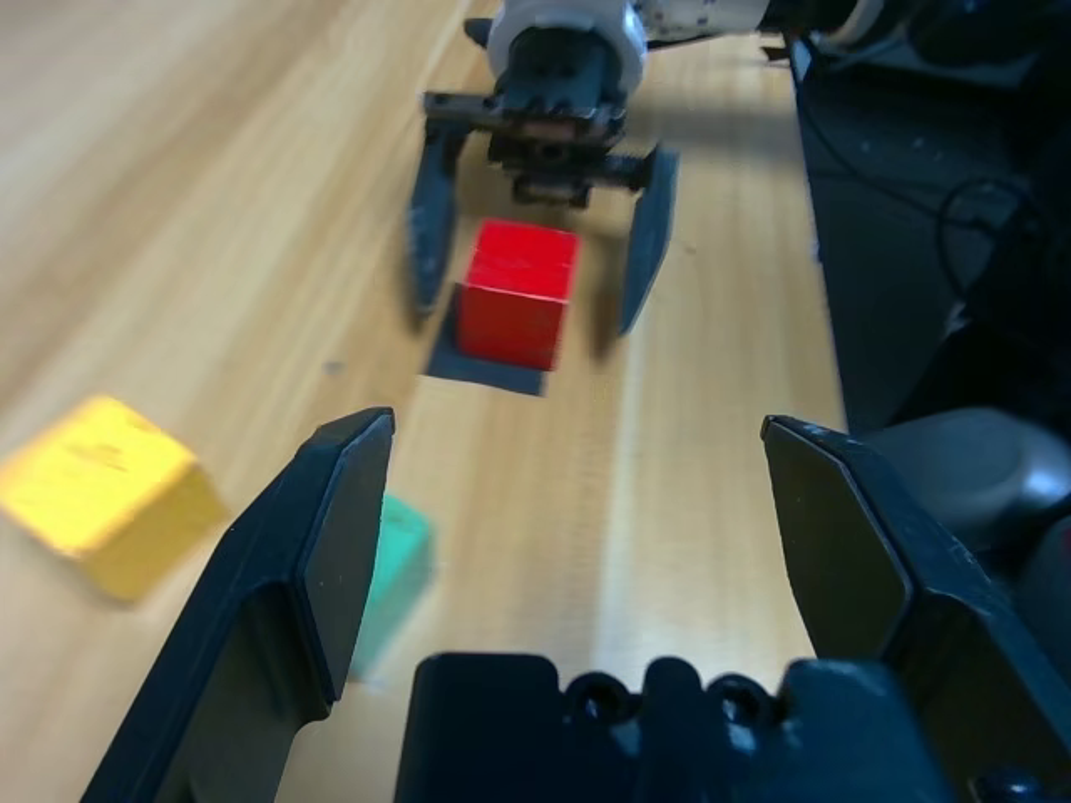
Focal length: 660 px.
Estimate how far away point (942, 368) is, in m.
0.96
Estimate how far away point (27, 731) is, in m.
0.17
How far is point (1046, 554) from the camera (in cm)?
36.5
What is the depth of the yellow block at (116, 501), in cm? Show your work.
Physical size: about 5.2 cm
Endpoints: (47, 431), (175, 561)
Apparent size = sqrt((175 - 47)^2 + (561 - 431)^2) = 182 px
Distance from the camera = focal length * physical size / apparent size = 660 * 5.2 / 182 = 18.9 cm
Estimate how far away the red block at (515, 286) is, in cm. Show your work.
Physical size: about 5.4 cm
Endpoints: (501, 360), (528, 225)
Apparent size = sqrt((528 - 501)^2 + (360 - 225)^2) = 138 px
Distance from the camera = focal length * physical size / apparent size = 660 * 5.4 / 138 = 25.8 cm
